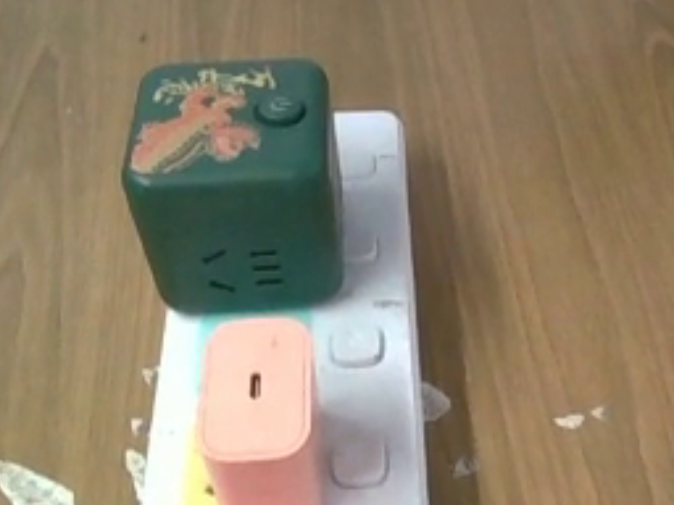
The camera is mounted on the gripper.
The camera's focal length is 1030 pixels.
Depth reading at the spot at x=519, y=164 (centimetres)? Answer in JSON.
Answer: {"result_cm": 41.9}
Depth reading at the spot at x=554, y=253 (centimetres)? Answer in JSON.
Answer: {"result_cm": 38.4}
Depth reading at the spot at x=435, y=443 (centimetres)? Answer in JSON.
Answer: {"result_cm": 33.2}
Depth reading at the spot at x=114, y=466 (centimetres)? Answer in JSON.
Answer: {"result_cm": 33.6}
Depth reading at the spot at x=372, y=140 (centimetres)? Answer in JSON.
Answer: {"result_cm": 38.8}
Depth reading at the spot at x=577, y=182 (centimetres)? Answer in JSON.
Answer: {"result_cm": 40.9}
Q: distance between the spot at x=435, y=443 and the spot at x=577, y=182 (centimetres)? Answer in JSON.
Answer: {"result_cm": 13.5}
